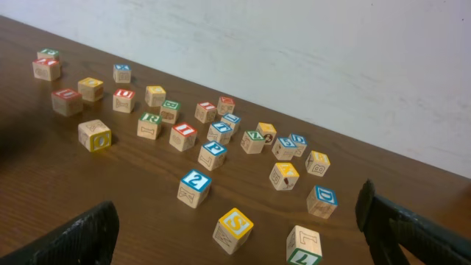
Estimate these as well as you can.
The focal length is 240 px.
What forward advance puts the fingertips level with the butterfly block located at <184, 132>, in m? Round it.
Around 0.26 m

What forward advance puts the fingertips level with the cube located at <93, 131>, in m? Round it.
Around 0.21 m

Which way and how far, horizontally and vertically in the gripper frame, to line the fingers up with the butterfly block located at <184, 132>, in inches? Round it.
Left 3 in, down 3 in

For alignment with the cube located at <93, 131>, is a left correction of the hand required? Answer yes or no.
Yes

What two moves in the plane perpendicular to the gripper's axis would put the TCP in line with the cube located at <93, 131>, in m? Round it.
Left 0.19 m, down 0.06 m

